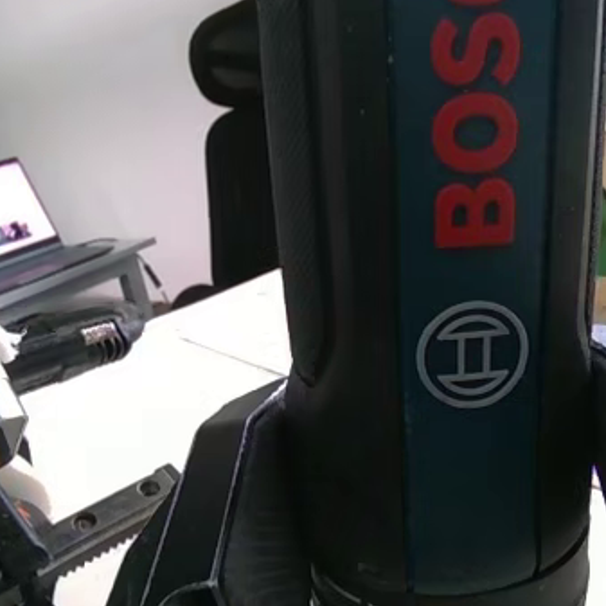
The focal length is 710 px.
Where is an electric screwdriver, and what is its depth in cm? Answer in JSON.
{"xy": [434, 56], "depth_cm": 6.1}
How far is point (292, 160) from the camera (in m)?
0.068
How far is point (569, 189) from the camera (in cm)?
6.6
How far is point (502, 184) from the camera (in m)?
0.065
